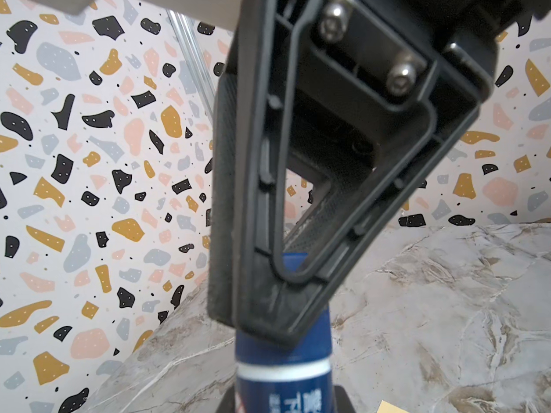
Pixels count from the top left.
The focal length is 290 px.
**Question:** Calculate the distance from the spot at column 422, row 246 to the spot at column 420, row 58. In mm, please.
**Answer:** 533 mm

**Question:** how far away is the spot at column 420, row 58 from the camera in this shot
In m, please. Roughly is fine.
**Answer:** 0.08 m

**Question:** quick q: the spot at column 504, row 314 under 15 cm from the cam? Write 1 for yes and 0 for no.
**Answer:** 0

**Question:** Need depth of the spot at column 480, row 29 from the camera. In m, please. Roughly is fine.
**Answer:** 0.08 m

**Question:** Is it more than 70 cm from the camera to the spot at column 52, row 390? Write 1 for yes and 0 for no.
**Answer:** 0

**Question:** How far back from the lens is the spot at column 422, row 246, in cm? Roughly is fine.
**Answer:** 54 cm

